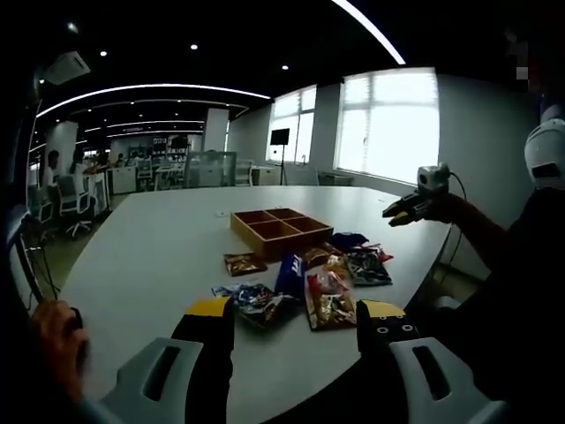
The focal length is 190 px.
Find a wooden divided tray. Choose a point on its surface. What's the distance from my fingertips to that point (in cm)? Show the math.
Where the fingertips would meet: pixel (289, 286), depth ~ 12.4 cm
Wooden divided tray: pixel (277, 224), depth ~ 48.8 cm
Forward = object depth - fingertip depth = 48.8 - 12.4 = 36.4 cm
Right of the fingertips ~ -3.8 cm
Down from the fingertips ~ -2.5 cm
Straight-line distance = sqrt(forward**2 + right**2 + down**2) = sqrt(36.4**2 + (-3.8)**2 + (-2.5)**2) = 36.7 cm
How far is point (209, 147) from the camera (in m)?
4.852
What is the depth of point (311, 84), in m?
3.153
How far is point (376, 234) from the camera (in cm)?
58.4
